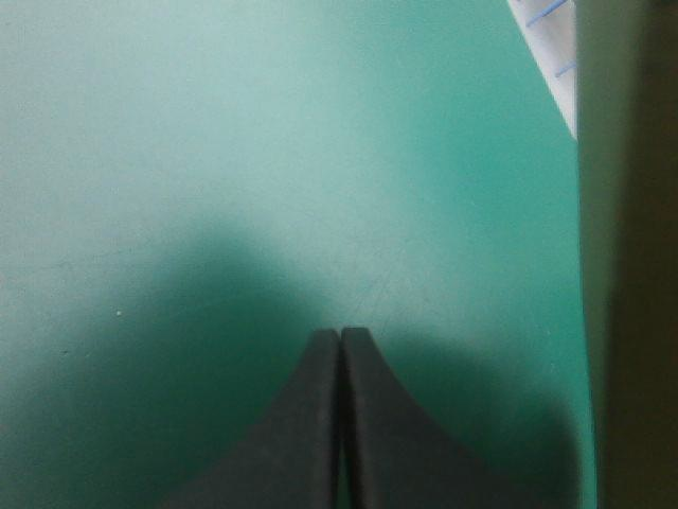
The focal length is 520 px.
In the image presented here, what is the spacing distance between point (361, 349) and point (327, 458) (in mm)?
32

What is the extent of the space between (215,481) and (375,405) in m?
0.028

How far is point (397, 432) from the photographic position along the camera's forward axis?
2.99 inches

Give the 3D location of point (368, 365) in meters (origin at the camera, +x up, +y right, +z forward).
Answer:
(-0.025, 0.006, 0.097)

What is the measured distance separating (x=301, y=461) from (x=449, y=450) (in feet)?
0.065

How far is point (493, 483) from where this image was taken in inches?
2.47

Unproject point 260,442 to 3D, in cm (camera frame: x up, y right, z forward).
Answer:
(-3.0, -1.0, 7.4)

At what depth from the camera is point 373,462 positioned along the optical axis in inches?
2.67

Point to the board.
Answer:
[625,266]

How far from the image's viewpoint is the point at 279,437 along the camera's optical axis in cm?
7.5

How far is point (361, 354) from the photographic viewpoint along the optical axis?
3.97 inches

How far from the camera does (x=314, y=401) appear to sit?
8.5 centimetres

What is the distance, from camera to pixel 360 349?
103mm

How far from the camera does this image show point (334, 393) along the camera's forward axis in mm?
91
